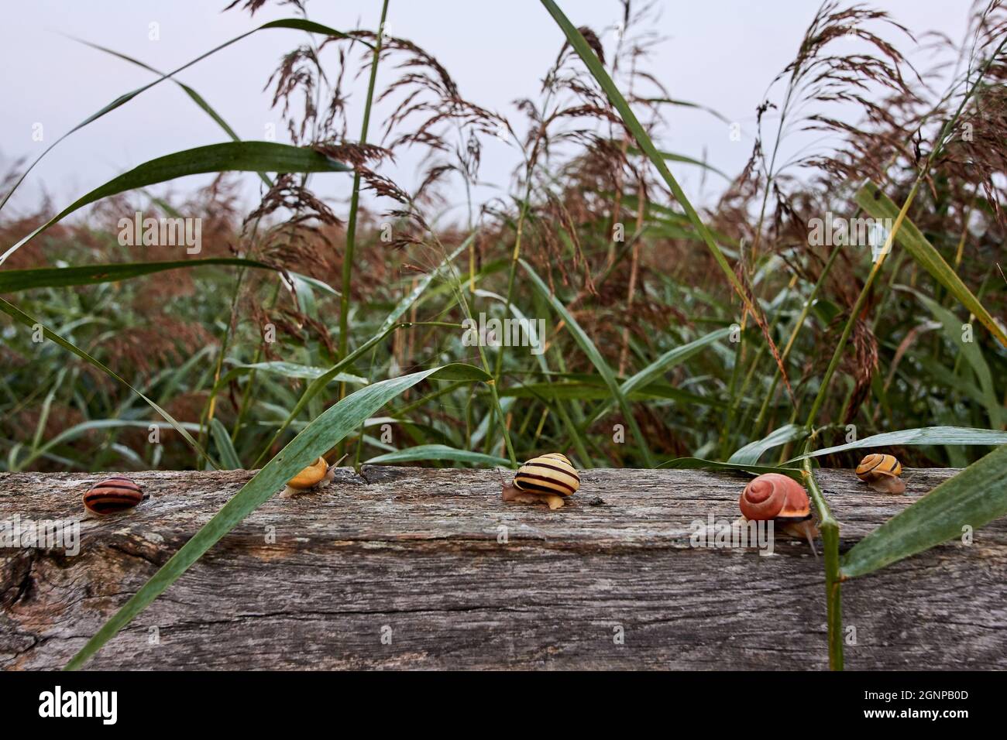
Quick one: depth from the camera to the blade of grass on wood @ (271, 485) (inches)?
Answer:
Approx. 11.6 inches
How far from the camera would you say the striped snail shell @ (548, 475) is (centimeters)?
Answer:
Approx. 35.1 centimeters
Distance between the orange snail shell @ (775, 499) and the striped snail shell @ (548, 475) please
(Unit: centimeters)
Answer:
Approx. 7.3 centimeters
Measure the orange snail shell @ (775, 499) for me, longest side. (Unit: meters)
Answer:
Approx. 0.022 meters
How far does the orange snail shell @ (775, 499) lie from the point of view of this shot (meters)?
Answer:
Approx. 0.322 meters
